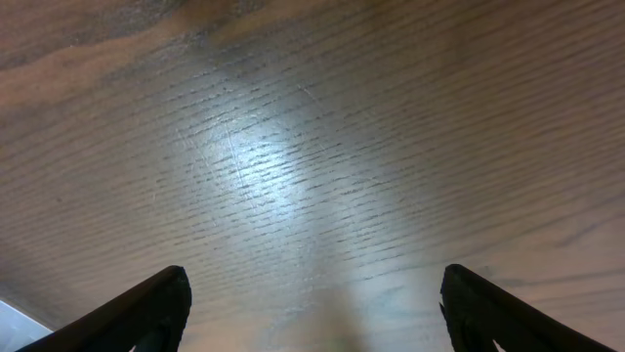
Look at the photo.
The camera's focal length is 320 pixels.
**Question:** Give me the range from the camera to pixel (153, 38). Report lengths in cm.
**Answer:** approx. 12.2cm

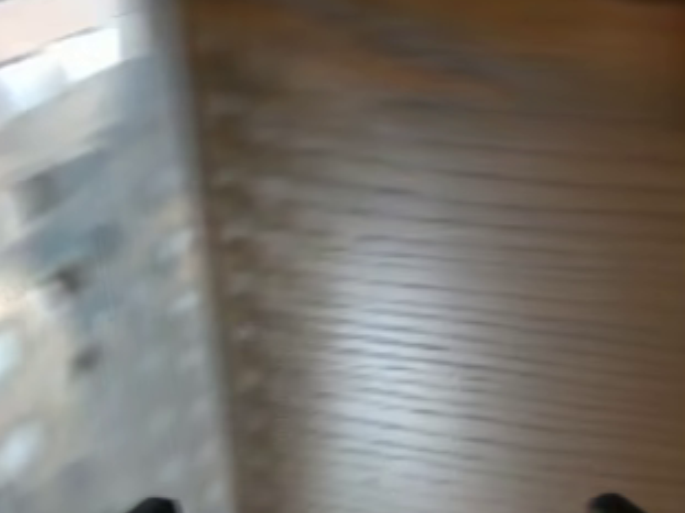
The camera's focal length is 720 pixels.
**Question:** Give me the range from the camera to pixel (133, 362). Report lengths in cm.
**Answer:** approx. 17.2cm

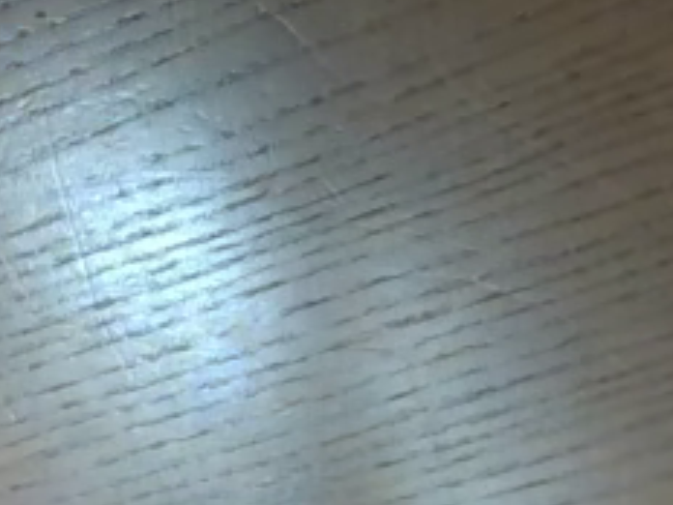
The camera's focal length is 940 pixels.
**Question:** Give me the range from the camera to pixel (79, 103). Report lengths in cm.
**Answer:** approx. 14.1cm

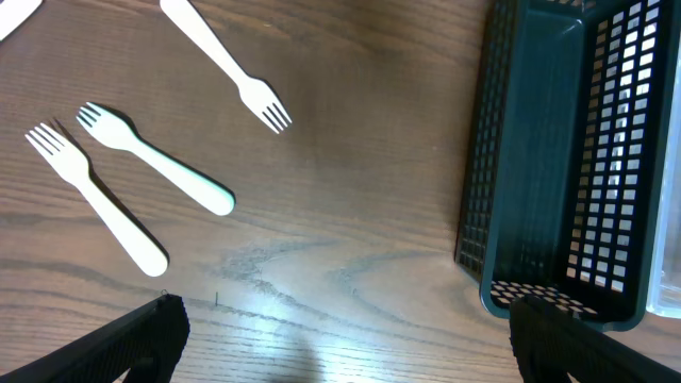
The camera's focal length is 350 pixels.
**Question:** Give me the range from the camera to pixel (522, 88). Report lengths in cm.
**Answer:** approx. 33.6cm

